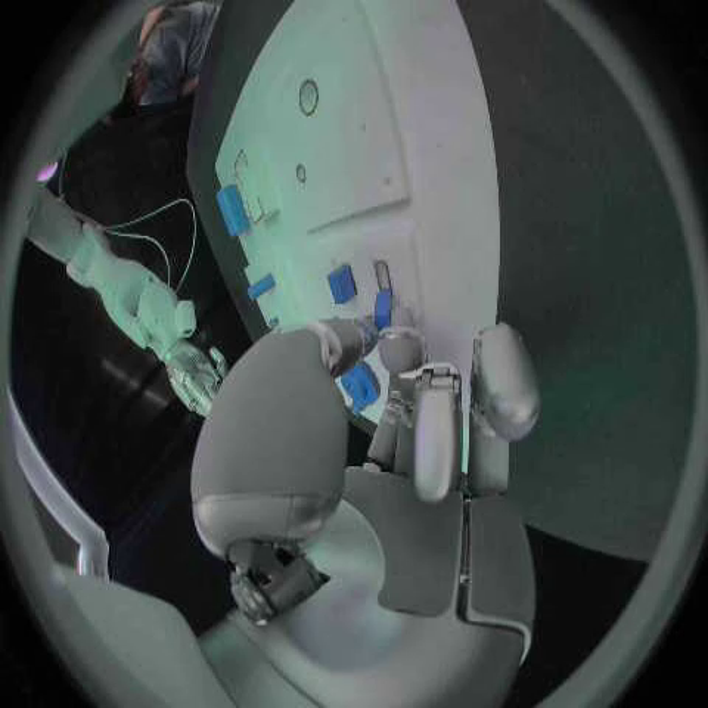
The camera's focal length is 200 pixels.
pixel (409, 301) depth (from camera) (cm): 13.8
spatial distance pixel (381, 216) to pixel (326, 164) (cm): 5.1
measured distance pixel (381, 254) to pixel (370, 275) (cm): 1.8
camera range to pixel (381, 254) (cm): 13.4
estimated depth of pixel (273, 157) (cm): 14.7
